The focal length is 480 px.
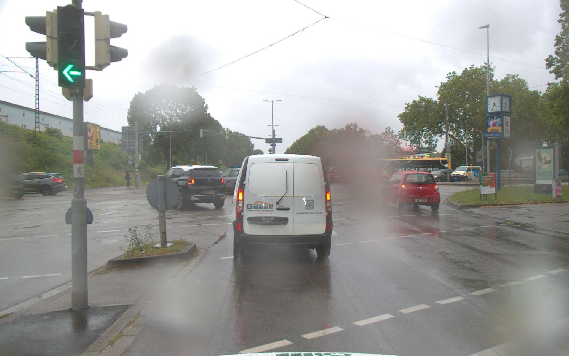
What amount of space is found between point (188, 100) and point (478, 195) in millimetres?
48740

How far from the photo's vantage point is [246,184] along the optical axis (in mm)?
7819

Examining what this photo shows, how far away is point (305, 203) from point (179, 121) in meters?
66.9

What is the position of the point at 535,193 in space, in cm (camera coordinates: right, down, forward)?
(1198, 84, 2322)

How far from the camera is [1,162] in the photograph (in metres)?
40.7

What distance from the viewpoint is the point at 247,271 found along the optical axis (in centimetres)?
761

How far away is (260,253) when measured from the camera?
7.71m

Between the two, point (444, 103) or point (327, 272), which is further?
point (444, 103)

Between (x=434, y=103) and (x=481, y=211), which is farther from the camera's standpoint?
(x=434, y=103)

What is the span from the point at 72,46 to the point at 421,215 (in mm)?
14003

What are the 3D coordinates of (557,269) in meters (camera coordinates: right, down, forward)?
(4.19, 1.41, 7.46)

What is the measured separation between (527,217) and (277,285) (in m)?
10.8

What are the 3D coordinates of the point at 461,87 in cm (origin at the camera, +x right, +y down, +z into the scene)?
(2709, -1305, 7519)

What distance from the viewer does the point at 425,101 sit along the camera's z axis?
73.1 m

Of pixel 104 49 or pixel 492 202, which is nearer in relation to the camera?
pixel 104 49

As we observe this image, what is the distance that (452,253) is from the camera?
8.86 meters

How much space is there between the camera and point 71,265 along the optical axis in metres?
5.24

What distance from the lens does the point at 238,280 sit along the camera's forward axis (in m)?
7.69

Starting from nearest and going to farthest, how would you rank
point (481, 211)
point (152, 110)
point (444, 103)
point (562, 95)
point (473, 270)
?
point (473, 270) < point (481, 211) < point (562, 95) < point (152, 110) < point (444, 103)

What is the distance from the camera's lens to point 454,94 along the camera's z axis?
73.7 metres

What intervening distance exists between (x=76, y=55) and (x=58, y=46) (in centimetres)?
30

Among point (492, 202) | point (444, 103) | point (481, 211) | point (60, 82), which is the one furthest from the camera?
point (444, 103)

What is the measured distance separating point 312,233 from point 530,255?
4.17 m
